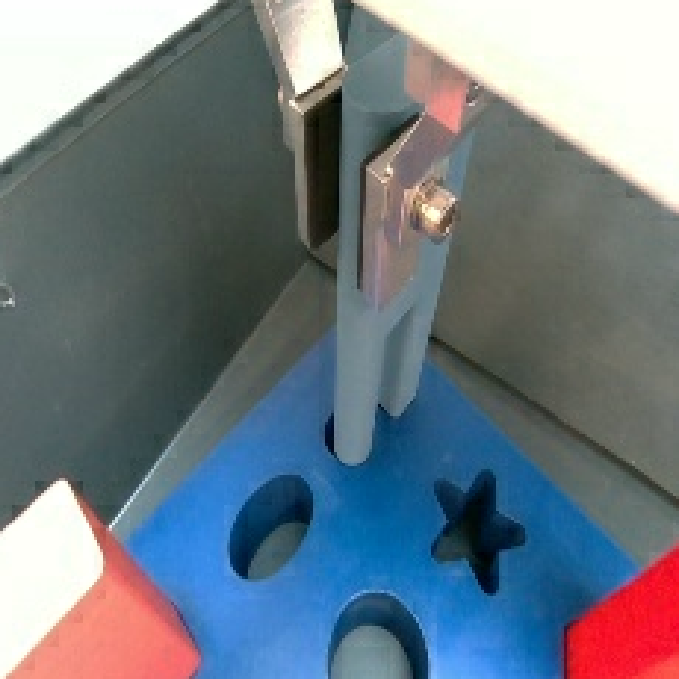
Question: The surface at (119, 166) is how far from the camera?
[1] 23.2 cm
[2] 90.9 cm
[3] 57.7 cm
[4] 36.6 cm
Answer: 1

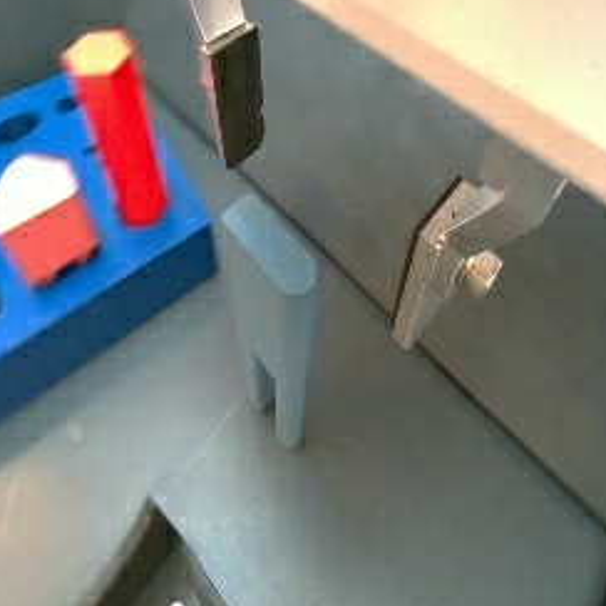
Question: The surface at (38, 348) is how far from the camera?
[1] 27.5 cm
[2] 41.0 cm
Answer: 1

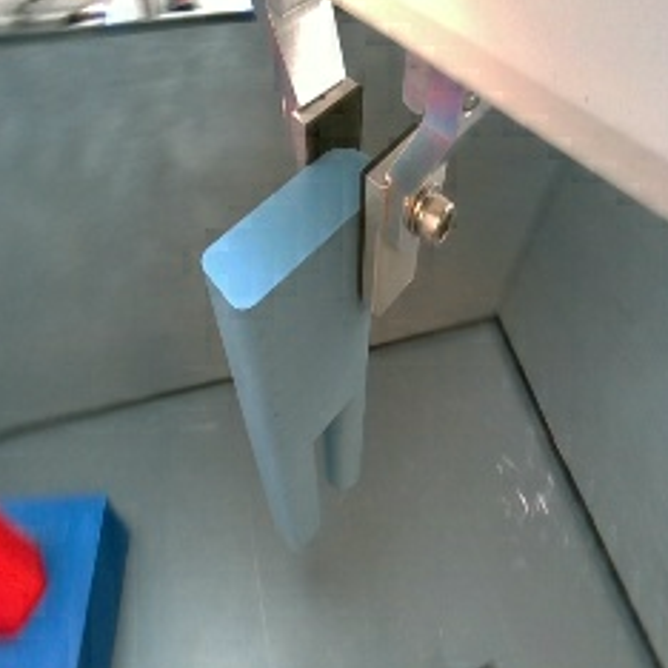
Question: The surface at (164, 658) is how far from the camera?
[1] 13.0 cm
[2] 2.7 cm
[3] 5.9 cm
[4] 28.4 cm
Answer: 4

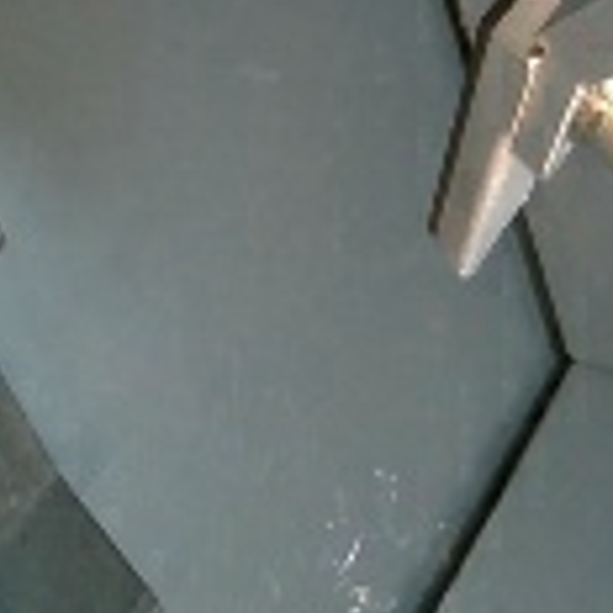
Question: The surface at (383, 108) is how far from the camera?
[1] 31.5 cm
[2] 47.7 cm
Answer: 1

